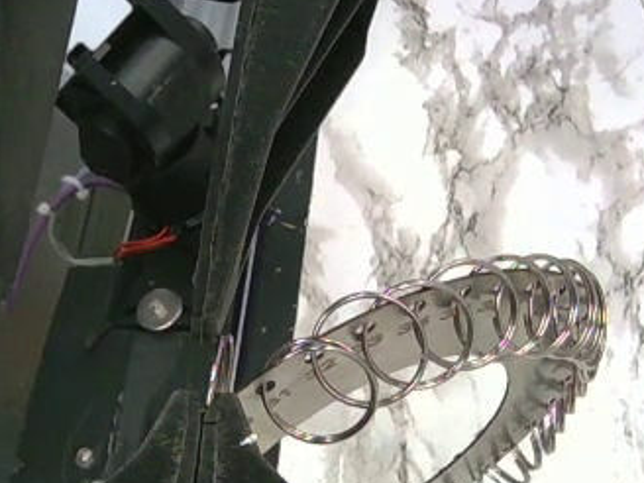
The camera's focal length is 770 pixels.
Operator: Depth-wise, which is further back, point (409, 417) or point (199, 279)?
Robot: Point (409, 417).
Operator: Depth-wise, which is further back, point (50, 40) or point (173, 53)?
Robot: Point (173, 53).
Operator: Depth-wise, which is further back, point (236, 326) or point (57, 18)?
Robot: Point (236, 326).
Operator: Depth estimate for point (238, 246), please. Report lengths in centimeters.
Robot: 13.0 cm.
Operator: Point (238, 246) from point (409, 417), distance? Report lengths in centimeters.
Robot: 30.2 cm.
